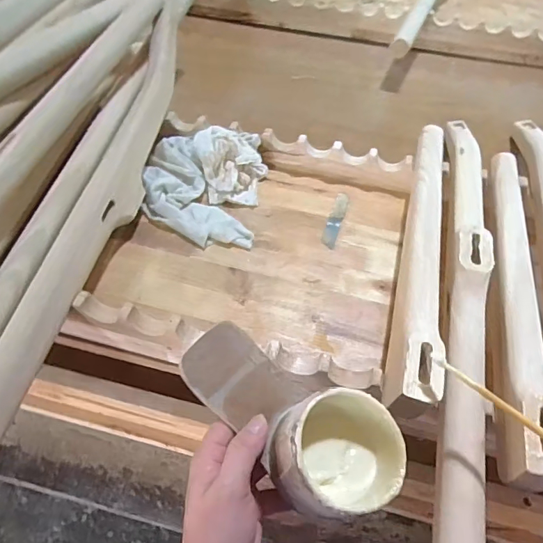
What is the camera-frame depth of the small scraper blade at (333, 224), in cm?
60.7
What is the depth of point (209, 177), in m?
0.581
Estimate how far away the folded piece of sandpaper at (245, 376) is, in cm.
34.5
